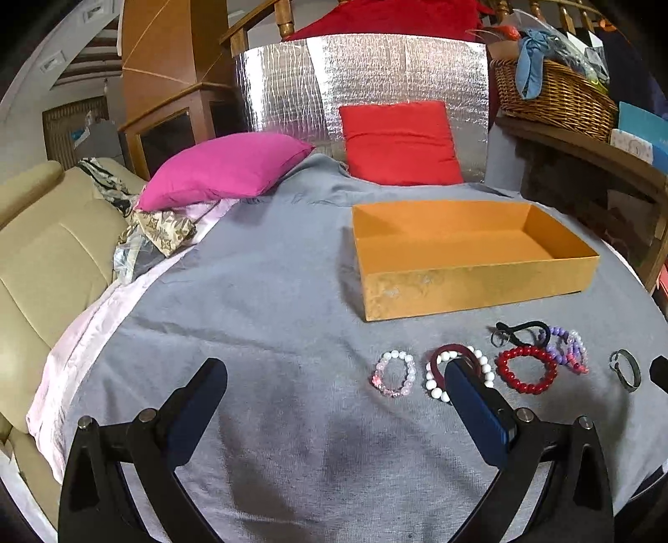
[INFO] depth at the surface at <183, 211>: 56 centimetres.
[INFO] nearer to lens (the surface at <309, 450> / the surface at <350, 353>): The surface at <309, 450>.
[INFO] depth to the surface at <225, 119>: 83 centimetres.
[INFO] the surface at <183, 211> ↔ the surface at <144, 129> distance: 55 centimetres.
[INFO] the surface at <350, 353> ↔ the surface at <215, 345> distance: 15 centimetres.
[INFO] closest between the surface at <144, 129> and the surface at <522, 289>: The surface at <522, 289>.
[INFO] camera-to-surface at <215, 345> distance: 27 centimetres.
